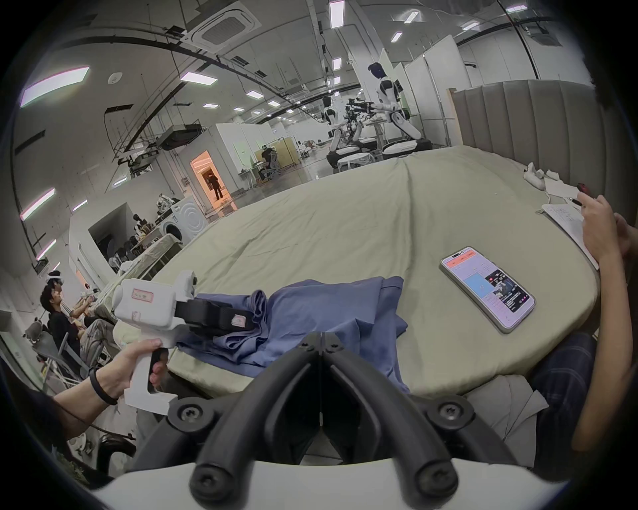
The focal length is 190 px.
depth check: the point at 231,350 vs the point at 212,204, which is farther The point at 212,204 is further.
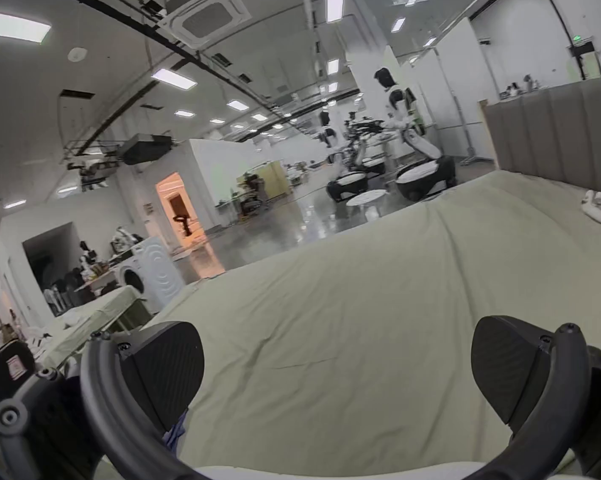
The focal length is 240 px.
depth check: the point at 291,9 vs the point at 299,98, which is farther The point at 299,98 is further.
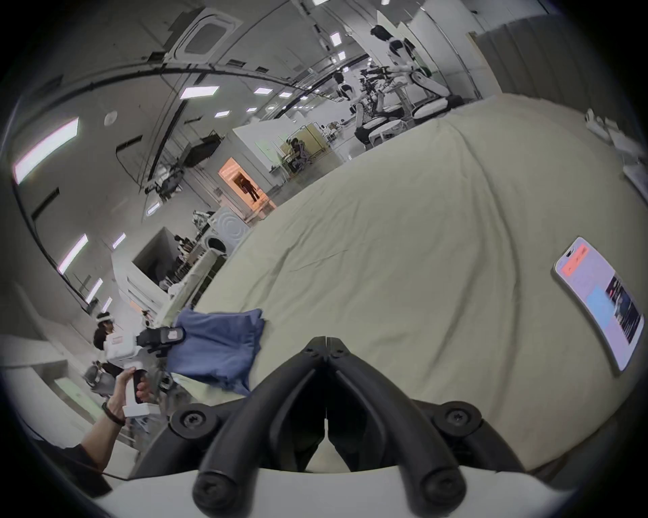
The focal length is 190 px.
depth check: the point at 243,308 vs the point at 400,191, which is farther The point at 243,308 is further.
